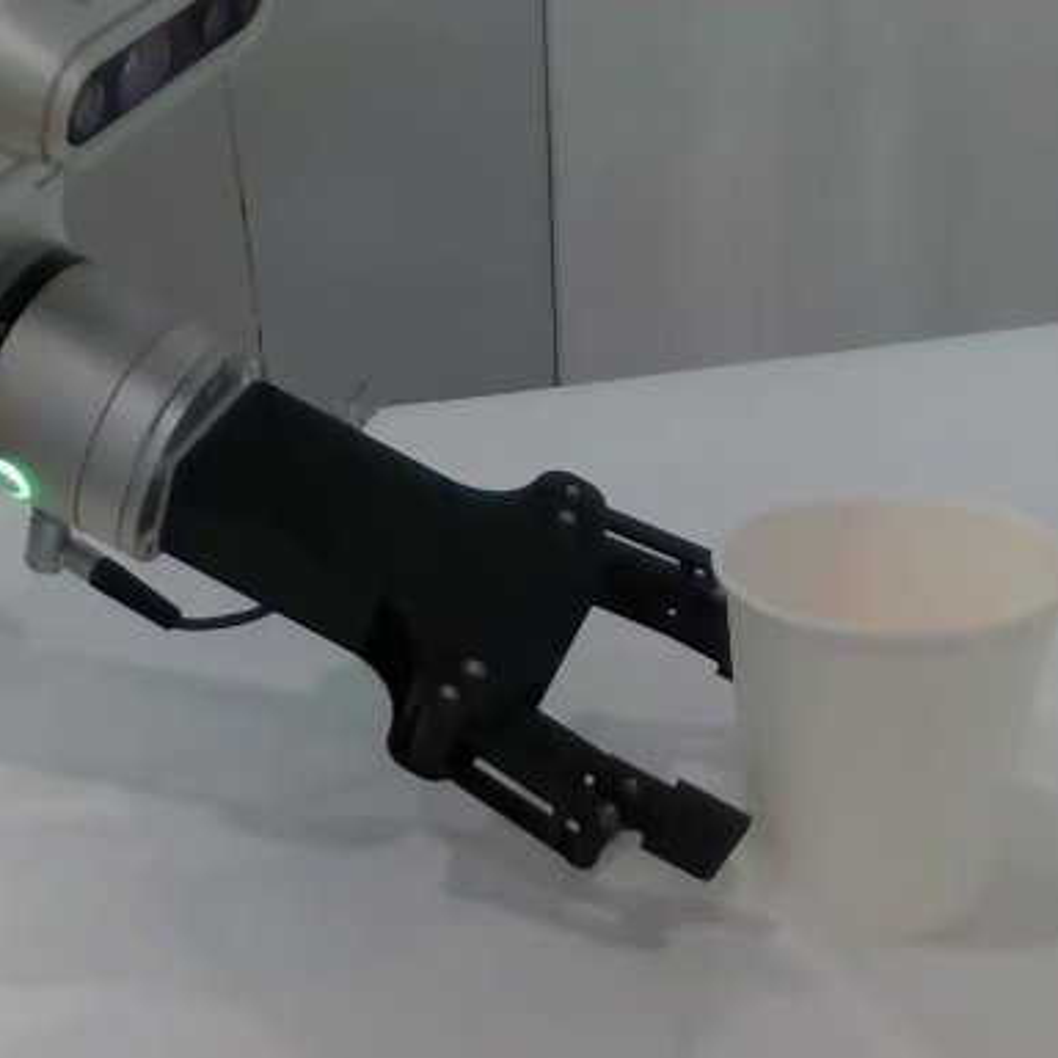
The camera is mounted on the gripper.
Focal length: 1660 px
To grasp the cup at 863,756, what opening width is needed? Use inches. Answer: approximately 2 in
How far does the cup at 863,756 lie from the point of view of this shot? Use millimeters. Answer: approximately 344 mm
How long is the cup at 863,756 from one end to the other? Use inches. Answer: approximately 4 in
